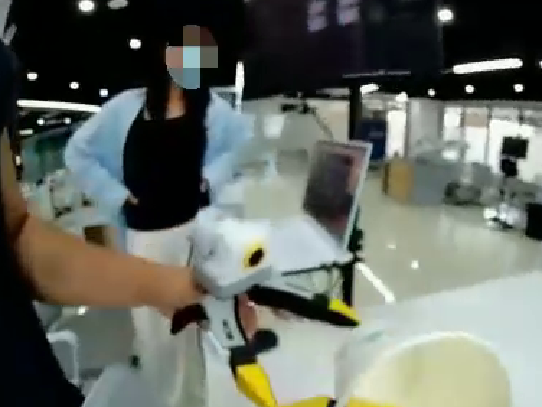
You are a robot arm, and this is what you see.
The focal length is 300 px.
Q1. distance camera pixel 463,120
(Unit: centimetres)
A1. Maybe 516 cm.

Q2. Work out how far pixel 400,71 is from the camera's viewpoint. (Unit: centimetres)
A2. About 47 cm from the camera.

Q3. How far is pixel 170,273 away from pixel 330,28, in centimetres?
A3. approx 56 cm

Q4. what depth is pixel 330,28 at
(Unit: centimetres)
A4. About 57 cm.

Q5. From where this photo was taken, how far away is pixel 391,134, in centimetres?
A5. 602 cm or so.

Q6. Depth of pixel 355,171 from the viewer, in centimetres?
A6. It's 62 cm away.

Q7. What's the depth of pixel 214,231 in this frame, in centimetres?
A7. The camera is 29 cm from pixel 214,231.

